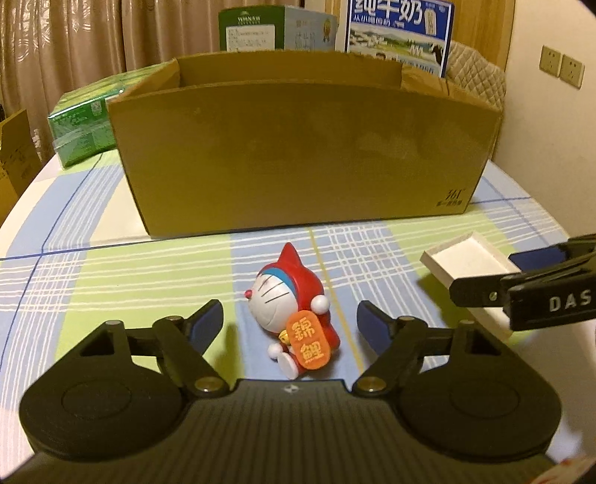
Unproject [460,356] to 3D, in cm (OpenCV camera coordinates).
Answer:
(5.0, 3.5, 6.4)

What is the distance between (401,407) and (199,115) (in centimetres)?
18.4

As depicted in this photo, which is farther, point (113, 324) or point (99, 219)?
point (99, 219)

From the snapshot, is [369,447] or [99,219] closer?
[369,447]

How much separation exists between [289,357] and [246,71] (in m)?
0.340

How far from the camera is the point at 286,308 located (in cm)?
14.4

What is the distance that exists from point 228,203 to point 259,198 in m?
0.026

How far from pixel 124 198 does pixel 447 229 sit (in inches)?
13.89

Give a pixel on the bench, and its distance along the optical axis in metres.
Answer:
[112,283], 0.192 metres

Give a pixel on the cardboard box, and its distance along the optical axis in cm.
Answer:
(298, 156), 19.7 cm

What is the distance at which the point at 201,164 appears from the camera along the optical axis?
0.620 ft

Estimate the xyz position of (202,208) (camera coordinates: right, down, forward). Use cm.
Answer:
(-7.2, -2.3, 21.8)

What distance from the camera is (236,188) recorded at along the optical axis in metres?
0.209

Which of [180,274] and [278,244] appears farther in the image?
[278,244]

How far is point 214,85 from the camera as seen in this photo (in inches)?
5.94

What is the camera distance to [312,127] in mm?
181

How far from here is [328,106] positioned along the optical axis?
0.562 ft

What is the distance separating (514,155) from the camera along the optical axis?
26.95 inches

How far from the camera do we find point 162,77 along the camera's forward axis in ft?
0.785
